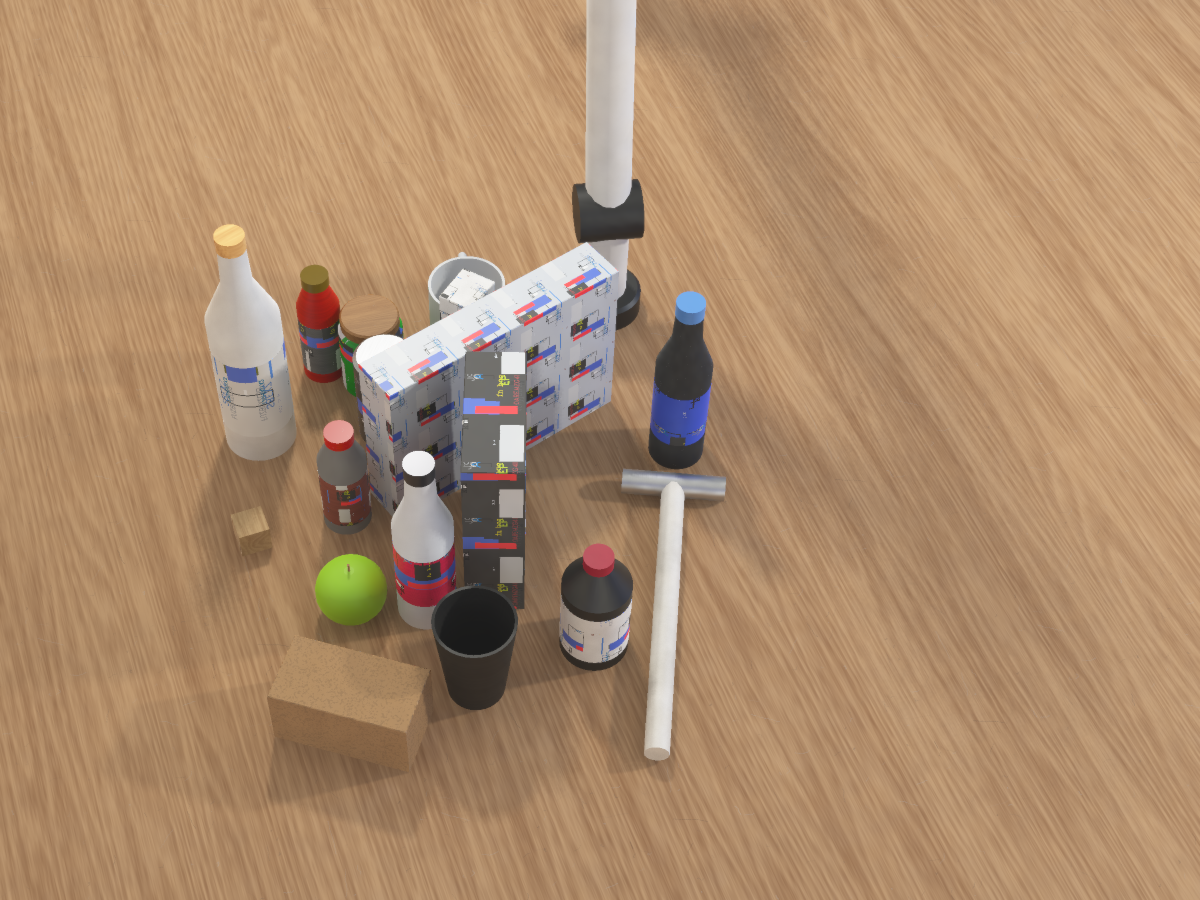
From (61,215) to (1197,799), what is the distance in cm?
143.5

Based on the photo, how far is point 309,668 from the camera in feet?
5.791

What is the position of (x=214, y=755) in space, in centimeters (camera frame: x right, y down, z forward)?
(-36.8, 29.2, 178.7)

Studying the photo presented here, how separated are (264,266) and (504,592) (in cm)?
56.3

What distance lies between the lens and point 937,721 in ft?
6.036

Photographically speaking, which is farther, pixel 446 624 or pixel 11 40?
pixel 11 40

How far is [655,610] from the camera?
1.887m

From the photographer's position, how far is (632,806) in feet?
5.804

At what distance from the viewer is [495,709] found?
183.0 cm

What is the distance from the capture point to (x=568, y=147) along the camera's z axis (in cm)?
234.6

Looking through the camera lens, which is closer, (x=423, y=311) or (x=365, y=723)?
(x=365, y=723)

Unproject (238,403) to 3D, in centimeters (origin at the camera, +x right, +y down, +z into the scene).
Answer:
(-37.5, -4.8, 194.2)

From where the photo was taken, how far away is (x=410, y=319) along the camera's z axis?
7.060 feet

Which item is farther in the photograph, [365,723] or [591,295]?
[591,295]

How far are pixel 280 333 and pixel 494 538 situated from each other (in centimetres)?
31.7

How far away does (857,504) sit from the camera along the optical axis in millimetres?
2006

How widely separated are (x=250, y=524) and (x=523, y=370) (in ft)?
1.121
